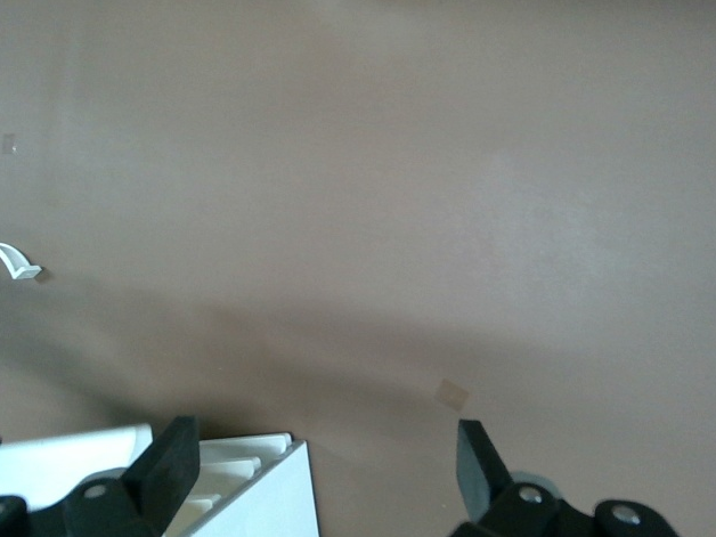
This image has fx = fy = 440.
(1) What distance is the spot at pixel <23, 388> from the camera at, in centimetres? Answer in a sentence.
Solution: It's roughly 61.9 cm from the lens.
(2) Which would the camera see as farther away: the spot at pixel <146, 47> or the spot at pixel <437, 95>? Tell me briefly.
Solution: The spot at pixel <146, 47>.
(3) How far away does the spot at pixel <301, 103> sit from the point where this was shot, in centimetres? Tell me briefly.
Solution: 51.0 cm from the camera.
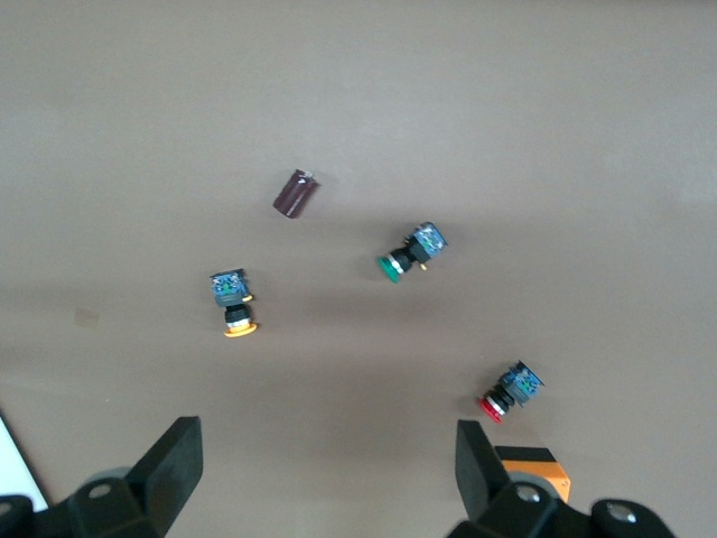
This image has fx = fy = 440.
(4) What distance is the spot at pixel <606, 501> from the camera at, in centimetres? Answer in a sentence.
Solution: It's roughly 10.0 cm from the lens.
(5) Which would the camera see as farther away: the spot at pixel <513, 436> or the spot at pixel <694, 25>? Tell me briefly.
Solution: The spot at pixel <513, 436>.
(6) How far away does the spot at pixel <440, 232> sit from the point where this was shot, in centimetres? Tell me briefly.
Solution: 52.2 cm from the camera.
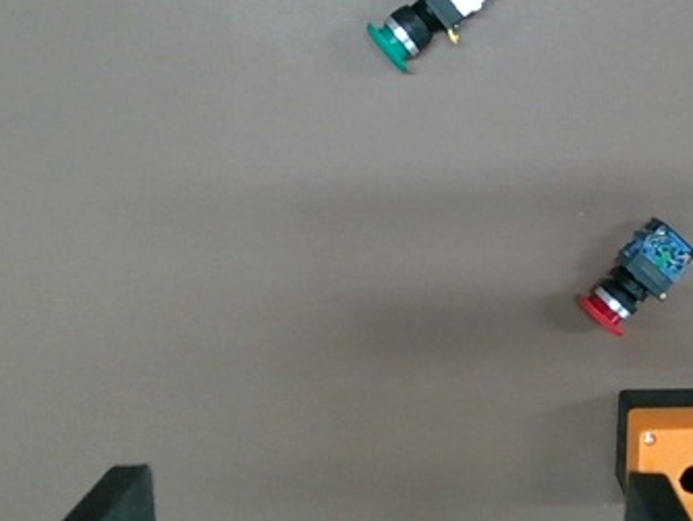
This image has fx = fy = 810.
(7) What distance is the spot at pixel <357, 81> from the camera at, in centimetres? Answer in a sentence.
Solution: It's roughly 52.6 cm from the lens.
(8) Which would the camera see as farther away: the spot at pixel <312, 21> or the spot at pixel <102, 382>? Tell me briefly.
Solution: The spot at pixel <102, 382>.
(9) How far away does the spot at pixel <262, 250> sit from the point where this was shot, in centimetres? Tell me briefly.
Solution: 56.4 cm from the camera.
